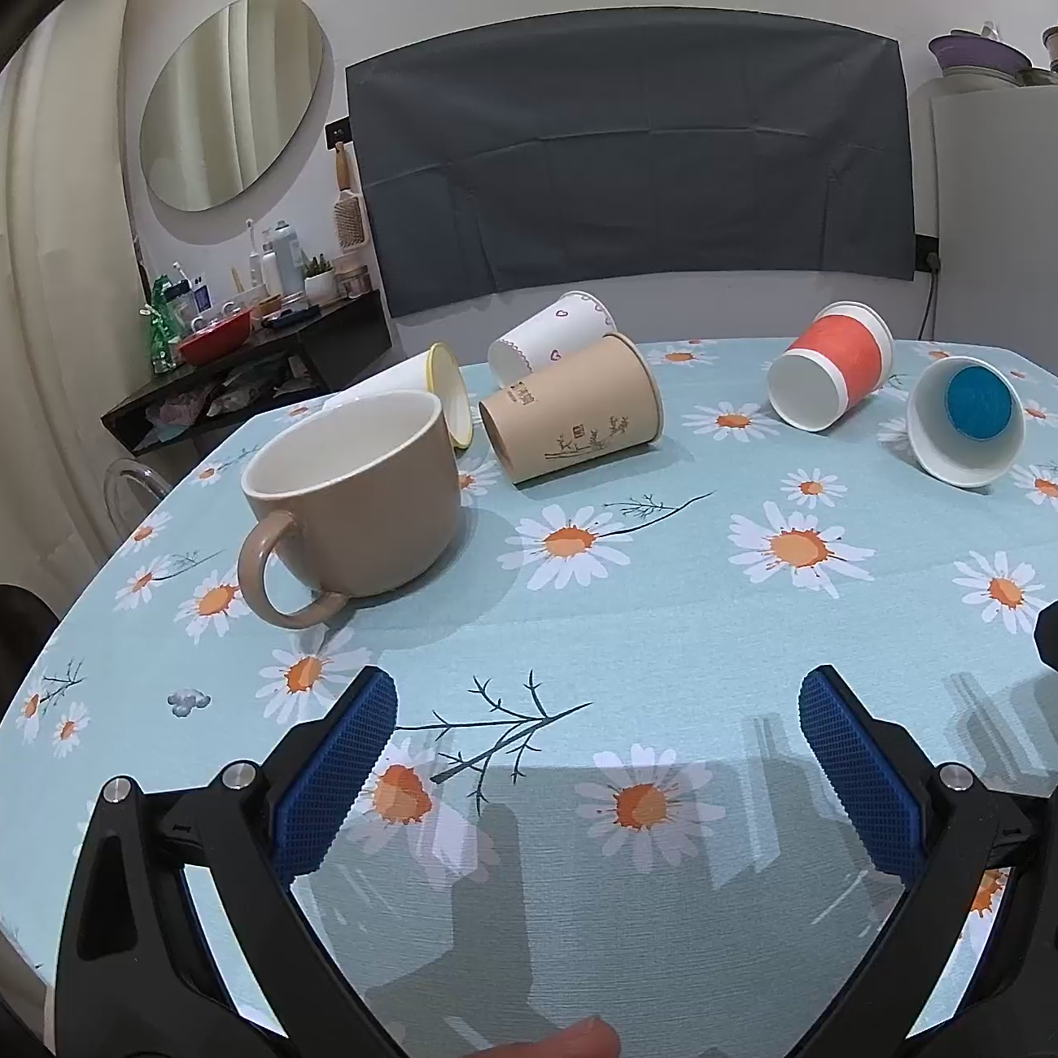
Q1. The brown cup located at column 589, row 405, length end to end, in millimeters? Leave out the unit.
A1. 93

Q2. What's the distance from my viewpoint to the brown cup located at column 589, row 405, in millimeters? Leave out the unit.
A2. 257

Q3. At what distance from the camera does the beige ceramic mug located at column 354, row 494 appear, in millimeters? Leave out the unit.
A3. 168

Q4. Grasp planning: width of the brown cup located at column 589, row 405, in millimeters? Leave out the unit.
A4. 56

